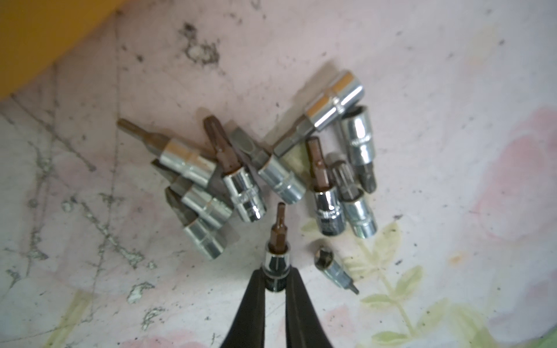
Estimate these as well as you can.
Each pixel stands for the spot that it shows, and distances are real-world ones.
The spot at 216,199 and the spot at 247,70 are 4.4 centimeters apart.
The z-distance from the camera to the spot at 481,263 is 10.9 centimeters.
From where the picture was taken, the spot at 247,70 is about 6.5 centimeters away.
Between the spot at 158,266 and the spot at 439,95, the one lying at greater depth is the spot at 158,266.
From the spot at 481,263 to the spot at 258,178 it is 13.4 centimeters.
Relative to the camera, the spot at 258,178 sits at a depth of 7.9 centimeters.
